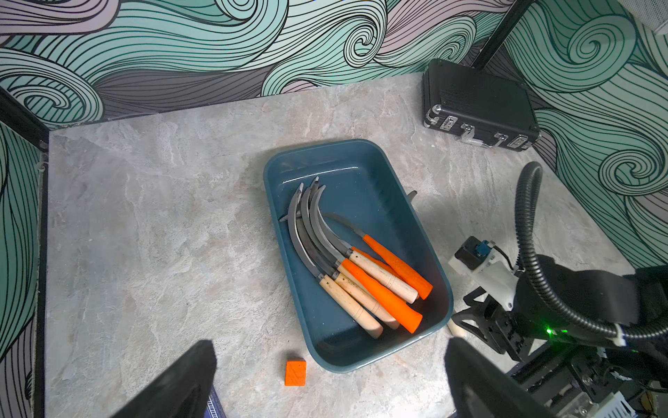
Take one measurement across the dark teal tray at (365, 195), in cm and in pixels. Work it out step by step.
Real size ≈ 35.4 cm
Edge pixels: (326, 143), (390, 354)
Apparent size = √((390 − 326)² + (354 − 143)²) = 220 px
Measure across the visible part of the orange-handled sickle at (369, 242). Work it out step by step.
Real size ≈ 21.6 cm
Edge pixels: (335, 214), (429, 293)
Apparent size = √((429 − 335)² + (293 − 214)²) = 123 px
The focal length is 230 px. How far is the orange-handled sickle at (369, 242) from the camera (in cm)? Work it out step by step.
Distance = focal length × real size ÷ apparent size = 230 × 21.6 ÷ 123 = 40.4 cm
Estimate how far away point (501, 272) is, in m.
0.310
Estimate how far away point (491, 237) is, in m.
0.516
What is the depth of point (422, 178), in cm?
54.9
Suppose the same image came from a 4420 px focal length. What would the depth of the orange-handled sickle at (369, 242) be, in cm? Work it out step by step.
Distance = focal length × real size ÷ apparent size = 4420 × 21.6 ÷ 123 = 776.2 cm
